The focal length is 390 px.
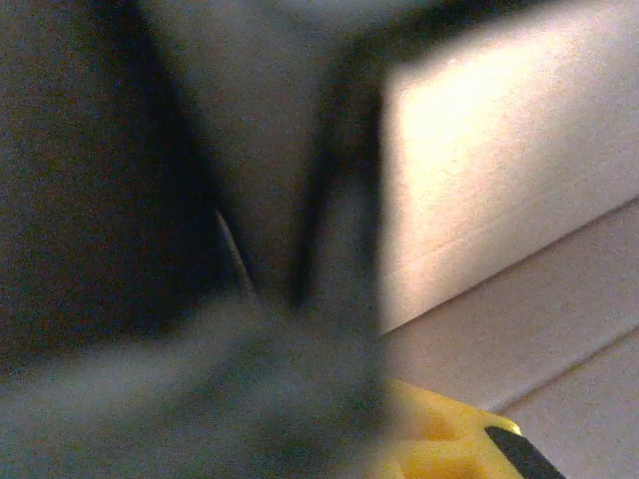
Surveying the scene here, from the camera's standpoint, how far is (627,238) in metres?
0.178

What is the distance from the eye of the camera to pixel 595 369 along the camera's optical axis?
15.3cm

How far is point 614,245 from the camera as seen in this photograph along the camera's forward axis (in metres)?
0.176

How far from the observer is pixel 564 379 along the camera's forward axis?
6.00 inches

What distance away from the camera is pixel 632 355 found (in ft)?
0.504

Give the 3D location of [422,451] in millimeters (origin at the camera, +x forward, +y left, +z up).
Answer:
(57, -16, -31)

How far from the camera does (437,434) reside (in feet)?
0.208

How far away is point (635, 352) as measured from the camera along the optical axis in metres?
0.154

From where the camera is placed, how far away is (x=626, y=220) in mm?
182

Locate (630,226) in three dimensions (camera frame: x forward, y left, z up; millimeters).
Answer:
(180, -147, 7)

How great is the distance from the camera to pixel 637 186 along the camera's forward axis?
178 mm

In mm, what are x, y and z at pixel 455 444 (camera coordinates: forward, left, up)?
(58, -21, -31)
